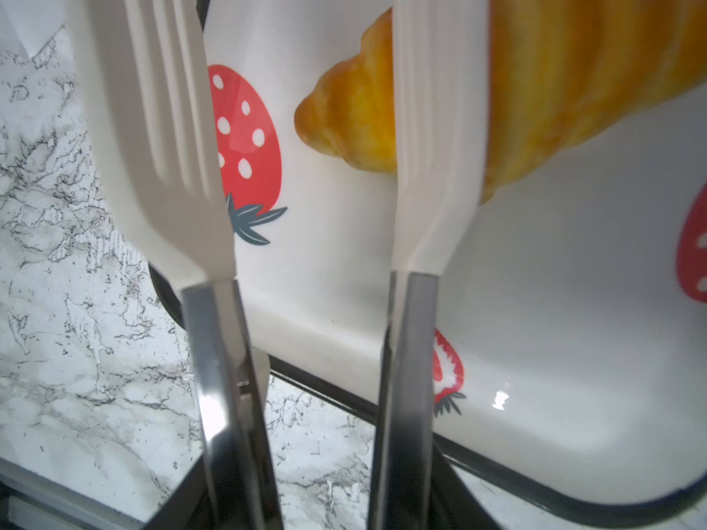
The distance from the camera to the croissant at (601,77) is 94 mm.
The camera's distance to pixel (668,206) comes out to 132 mm.
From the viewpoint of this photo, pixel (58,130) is 166 mm away.
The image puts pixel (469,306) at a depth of 147 mm.
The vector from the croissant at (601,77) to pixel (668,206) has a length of 71 mm.
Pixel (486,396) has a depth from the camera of 151 mm.
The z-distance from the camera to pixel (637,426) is 143 mm.
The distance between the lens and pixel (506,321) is 145 mm.
